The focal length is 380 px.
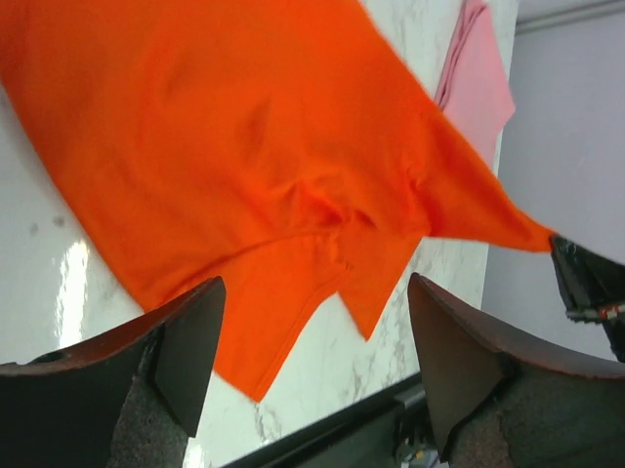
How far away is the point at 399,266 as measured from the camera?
1.578 feet

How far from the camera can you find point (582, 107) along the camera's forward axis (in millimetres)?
742

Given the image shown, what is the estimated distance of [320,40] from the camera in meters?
0.319

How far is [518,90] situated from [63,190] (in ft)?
2.913

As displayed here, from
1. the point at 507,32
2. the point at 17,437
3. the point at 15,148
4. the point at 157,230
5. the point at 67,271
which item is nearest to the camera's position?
the point at 17,437

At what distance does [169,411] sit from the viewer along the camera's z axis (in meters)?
0.095

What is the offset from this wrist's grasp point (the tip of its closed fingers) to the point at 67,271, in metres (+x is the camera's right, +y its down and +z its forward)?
(-0.133, 0.001, 0.054)

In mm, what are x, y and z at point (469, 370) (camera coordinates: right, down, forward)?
(35, 32, 89)

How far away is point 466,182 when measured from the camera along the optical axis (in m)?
0.448

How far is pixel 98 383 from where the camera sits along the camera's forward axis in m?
0.064

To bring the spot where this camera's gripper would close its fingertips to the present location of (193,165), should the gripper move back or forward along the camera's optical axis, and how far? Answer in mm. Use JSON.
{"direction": "forward", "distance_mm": 92}

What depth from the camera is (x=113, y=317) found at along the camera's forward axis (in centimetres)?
22.5

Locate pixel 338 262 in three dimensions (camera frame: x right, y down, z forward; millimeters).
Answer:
(20, 26, 367)

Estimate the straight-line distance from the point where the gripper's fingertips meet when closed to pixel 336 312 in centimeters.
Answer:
25.5

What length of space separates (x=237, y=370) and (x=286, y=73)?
23.2 centimetres

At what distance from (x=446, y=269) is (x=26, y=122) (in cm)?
56.6

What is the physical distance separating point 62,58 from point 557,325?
0.853 m

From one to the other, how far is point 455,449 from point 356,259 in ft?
1.007

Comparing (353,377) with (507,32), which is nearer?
(353,377)

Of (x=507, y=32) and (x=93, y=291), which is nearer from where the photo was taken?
(x=93, y=291)

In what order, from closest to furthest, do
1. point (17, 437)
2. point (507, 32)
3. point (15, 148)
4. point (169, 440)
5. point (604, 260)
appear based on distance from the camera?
1. point (17, 437)
2. point (169, 440)
3. point (15, 148)
4. point (604, 260)
5. point (507, 32)

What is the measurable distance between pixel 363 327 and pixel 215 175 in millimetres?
259

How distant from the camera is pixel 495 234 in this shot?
44.6 cm

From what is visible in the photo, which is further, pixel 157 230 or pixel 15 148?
pixel 157 230

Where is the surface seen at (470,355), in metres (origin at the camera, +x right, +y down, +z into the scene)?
(0.035, 0.028, 0.088)

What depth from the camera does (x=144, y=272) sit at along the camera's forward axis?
0.232 meters

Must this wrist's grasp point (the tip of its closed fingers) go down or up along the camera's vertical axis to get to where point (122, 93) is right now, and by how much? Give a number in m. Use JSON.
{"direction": "up", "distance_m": 0.094}
